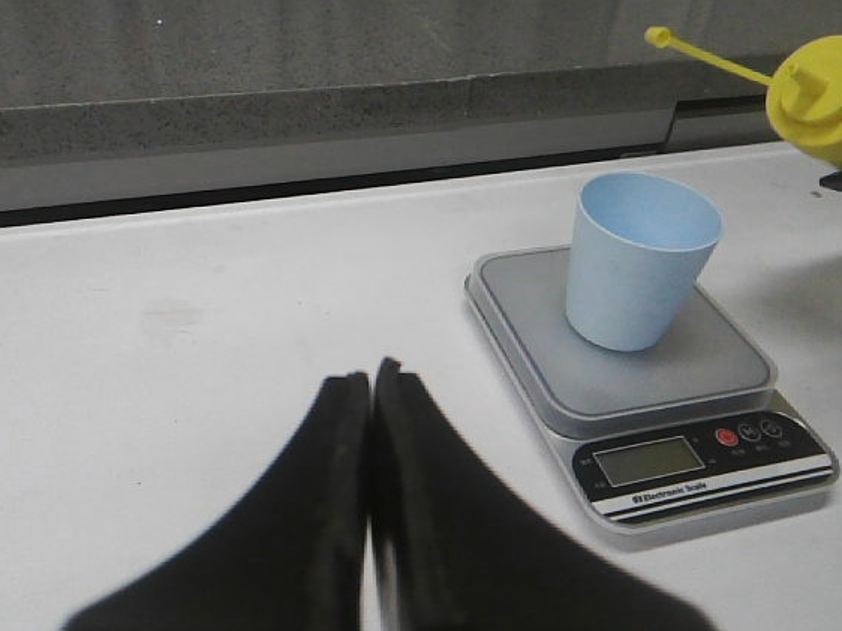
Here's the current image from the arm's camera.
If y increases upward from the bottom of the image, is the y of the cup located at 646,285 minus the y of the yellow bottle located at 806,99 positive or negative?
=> negative
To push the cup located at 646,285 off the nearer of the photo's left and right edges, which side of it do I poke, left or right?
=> left
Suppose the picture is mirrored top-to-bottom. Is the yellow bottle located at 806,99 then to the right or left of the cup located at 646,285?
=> right
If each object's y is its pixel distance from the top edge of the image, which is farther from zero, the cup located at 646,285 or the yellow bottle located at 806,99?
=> the cup
